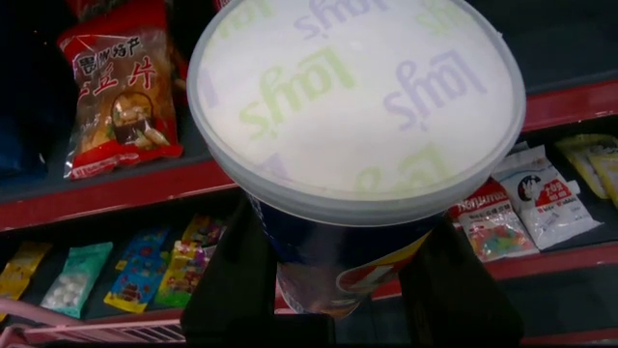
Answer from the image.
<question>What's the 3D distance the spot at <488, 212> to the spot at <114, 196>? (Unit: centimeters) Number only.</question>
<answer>69.8</answer>
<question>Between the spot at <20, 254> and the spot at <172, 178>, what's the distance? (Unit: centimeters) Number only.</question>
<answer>86.7</answer>
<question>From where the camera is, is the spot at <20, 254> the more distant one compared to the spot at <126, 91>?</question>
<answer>Yep</answer>
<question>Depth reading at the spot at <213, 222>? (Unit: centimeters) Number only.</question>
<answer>86.2</answer>
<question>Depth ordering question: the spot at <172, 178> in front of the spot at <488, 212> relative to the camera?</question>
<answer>Yep</answer>
